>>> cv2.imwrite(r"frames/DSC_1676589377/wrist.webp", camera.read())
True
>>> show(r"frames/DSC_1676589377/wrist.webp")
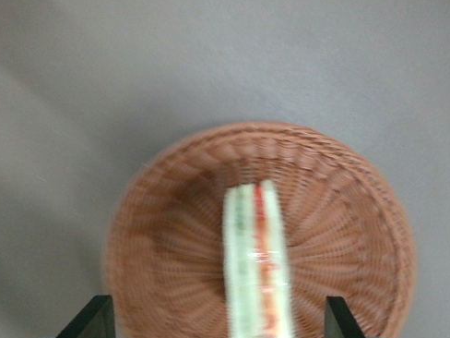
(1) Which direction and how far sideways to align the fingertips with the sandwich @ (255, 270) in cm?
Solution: right by 1.9 centimeters
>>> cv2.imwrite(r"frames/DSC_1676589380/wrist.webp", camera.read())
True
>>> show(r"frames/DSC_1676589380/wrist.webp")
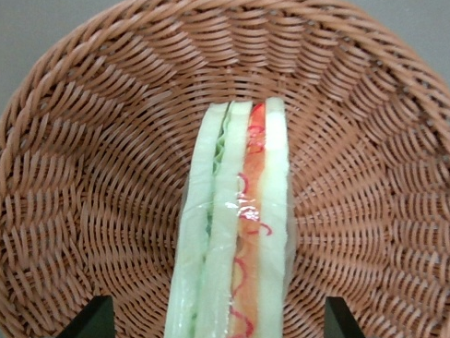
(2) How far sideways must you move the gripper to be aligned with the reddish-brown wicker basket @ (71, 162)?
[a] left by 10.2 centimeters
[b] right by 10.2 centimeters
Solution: [a] left by 10.2 centimeters
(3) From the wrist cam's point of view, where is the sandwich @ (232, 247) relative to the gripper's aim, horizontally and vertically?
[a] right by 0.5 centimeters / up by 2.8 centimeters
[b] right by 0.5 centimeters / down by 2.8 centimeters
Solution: [a] right by 0.5 centimeters / up by 2.8 centimeters
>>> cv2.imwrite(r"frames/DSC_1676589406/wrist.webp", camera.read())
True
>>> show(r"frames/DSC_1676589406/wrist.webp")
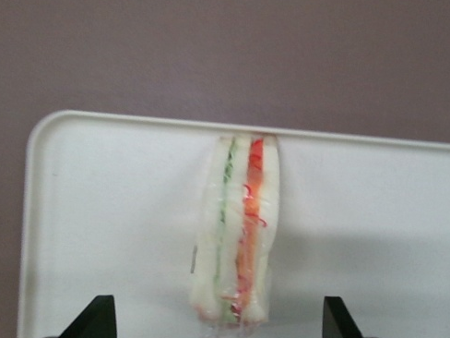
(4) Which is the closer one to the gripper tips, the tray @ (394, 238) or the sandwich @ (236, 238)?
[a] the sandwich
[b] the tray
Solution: [a] the sandwich
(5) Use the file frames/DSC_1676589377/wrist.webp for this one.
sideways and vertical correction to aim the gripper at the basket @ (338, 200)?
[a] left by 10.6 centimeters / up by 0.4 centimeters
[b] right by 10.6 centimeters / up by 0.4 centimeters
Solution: [b] right by 10.6 centimeters / up by 0.4 centimeters
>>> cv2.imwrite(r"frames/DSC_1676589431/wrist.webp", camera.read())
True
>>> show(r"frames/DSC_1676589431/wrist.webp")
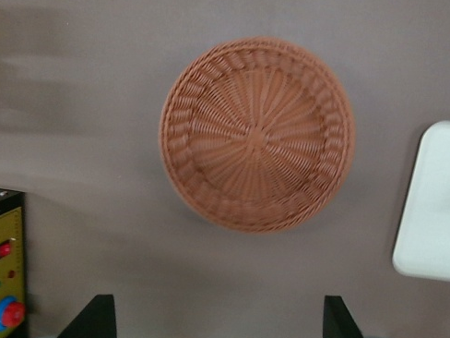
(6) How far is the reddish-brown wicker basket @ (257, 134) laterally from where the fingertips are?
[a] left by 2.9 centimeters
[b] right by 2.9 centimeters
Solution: [b] right by 2.9 centimeters
